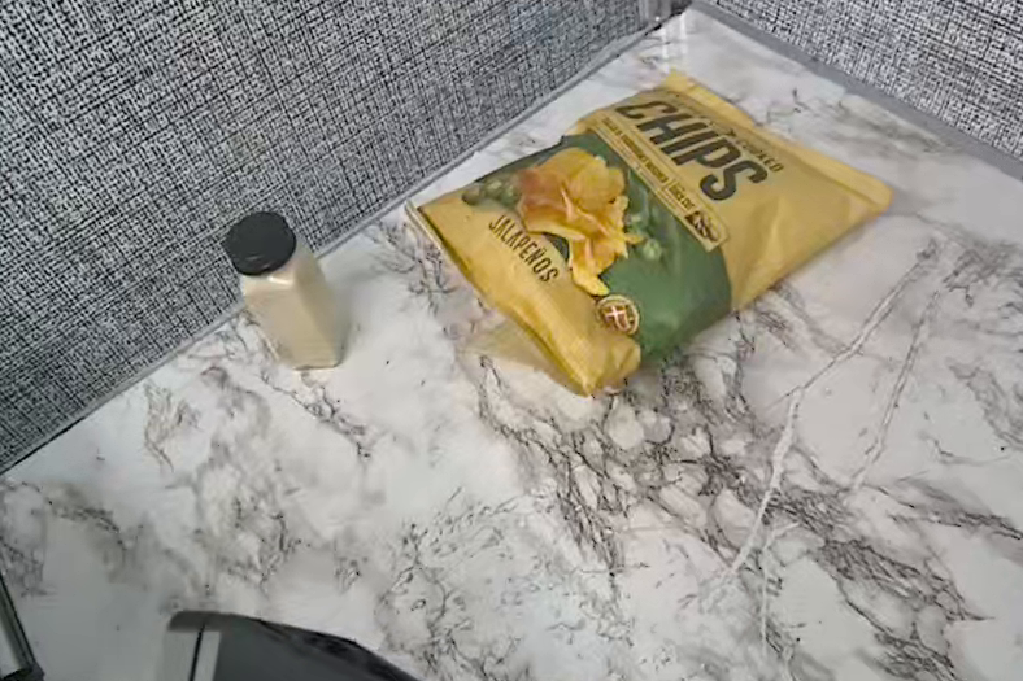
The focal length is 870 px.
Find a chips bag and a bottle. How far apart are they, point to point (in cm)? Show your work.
Chips bag: at (638, 231), depth ≈ 55.4 cm
Bottle: at (291, 306), depth ≈ 58.0 cm
Difference across the image ≈ 23.2 cm
Depth difference = 58.0 - 55.4 = 2.6 cm
Straight-line distance = √(difference across the image² + depth difference²) = √(23.2² + 2.6²) = 23.3 cm
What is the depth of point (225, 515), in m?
0.572
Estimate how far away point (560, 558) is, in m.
0.518
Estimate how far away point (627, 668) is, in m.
0.475
